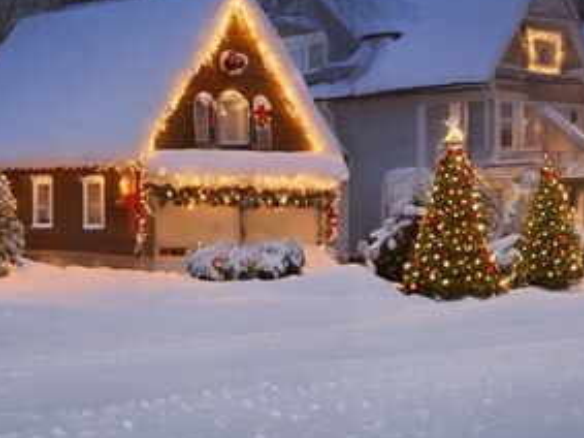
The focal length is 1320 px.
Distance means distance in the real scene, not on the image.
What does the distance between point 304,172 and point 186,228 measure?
380cm

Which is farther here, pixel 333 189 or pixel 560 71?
pixel 560 71

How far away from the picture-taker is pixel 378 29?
46.3 meters

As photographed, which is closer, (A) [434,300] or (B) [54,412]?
(B) [54,412]

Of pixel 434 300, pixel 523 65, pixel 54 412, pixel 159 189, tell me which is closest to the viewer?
pixel 54 412

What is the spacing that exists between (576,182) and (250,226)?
13.9m

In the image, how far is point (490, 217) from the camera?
36.0 meters

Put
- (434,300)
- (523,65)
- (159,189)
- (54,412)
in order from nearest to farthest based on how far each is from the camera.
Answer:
(54,412)
(434,300)
(159,189)
(523,65)

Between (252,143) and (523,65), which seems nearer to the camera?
(252,143)

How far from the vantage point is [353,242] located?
46.1 metres

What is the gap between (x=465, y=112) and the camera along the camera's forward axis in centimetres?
4415

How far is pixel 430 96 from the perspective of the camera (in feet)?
146

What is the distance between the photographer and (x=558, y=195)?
100ft

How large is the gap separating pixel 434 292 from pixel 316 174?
31.0ft

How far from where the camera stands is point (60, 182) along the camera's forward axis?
36868 millimetres

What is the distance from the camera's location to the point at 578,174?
45.5m

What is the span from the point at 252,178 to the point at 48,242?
20.6ft

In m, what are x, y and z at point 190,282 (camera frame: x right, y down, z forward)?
(-2.24, 1.40, 29.56)

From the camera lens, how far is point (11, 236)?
31.5 metres

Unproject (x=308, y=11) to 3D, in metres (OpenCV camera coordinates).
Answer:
(0.60, -7.59, 48.01)

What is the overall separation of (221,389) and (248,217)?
77.7 ft

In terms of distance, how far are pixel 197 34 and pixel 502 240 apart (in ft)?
32.2

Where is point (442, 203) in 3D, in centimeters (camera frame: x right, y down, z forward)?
(320, -33, 2785)
